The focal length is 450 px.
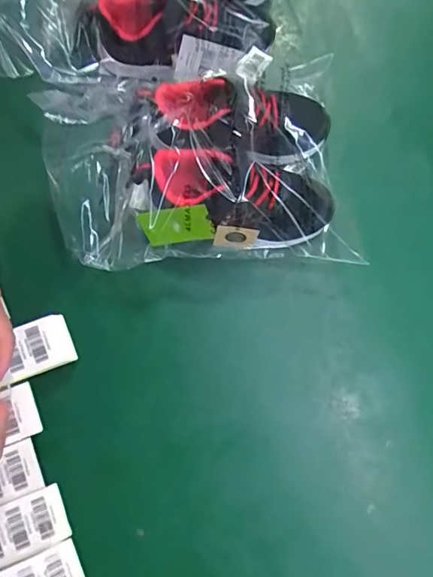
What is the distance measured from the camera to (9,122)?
533 mm

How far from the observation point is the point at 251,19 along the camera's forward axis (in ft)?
1.657

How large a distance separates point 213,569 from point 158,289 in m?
0.294

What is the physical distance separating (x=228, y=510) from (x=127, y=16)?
0.533 metres

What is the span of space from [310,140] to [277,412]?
299mm

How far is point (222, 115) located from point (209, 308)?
204mm

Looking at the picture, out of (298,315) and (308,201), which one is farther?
(298,315)

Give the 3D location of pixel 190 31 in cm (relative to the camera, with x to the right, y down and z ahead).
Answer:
(-2.8, -27.9, 48.6)

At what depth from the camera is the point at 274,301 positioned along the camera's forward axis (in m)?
0.496

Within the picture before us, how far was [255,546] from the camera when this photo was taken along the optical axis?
0.457 m

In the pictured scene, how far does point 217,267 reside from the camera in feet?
1.638

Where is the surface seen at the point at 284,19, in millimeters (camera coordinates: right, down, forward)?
(85, -337, 562)

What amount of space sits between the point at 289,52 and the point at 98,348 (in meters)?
0.431

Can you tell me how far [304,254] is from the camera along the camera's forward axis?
50.0cm

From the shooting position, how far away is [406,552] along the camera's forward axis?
1.504ft

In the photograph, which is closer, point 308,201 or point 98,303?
point 308,201

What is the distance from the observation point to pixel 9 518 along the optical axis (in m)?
0.428

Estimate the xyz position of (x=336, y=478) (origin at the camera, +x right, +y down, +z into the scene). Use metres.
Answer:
(0.127, 0.200, 0.474)

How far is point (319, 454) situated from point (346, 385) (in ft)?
0.260

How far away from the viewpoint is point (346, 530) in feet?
1.515
